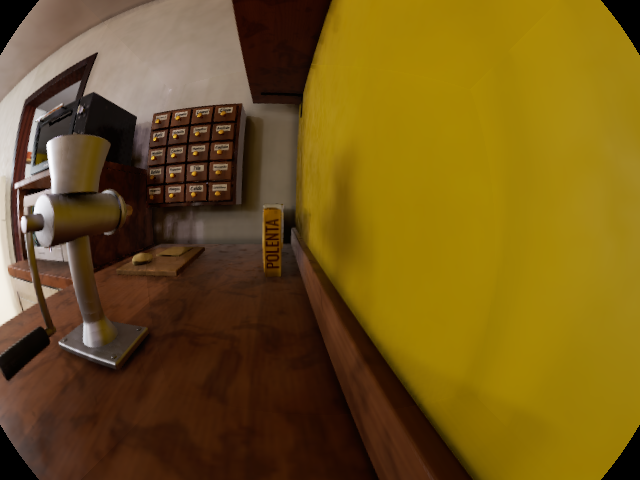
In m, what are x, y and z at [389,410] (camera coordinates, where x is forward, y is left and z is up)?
(0.093, -0.038, -0.094)

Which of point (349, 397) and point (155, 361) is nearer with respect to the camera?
point (349, 397)

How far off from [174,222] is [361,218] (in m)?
0.936

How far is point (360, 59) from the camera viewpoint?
0.558 feet

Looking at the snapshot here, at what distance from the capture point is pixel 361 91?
0.582 ft

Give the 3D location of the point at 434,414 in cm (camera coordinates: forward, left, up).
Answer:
(7.9, -5.9, -9.0)

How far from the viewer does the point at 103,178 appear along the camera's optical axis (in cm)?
45.3

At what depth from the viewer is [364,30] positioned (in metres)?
0.150

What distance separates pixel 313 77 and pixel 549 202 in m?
0.602

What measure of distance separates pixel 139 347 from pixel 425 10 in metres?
0.418

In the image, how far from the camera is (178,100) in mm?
737

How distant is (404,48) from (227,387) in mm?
315

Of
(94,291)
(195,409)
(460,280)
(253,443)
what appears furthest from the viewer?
(94,291)

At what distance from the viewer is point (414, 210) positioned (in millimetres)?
114

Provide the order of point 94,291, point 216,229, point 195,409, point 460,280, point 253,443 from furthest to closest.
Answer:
1. point 216,229
2. point 94,291
3. point 195,409
4. point 253,443
5. point 460,280

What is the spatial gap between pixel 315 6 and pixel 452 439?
0.611m

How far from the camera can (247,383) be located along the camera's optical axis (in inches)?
7.25

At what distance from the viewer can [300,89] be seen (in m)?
0.676

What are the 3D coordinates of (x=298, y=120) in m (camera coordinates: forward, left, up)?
(0.865, 0.093, 0.516)

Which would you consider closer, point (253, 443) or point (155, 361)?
point (253, 443)

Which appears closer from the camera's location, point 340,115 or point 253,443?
point 253,443

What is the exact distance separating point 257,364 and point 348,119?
0.291 metres

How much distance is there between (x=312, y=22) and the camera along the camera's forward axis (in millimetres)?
327
